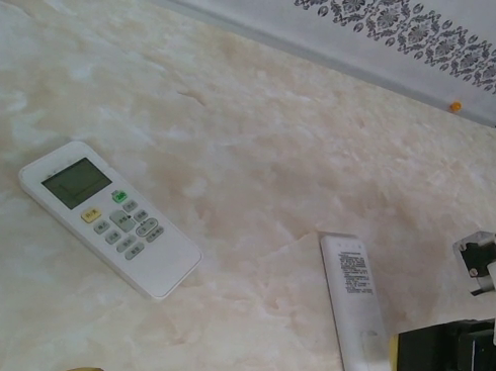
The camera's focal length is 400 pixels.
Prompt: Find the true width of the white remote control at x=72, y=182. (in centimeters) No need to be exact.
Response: 5 cm

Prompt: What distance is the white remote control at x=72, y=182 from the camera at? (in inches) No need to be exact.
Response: 11 in

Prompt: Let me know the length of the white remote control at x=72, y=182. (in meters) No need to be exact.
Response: 0.13 m

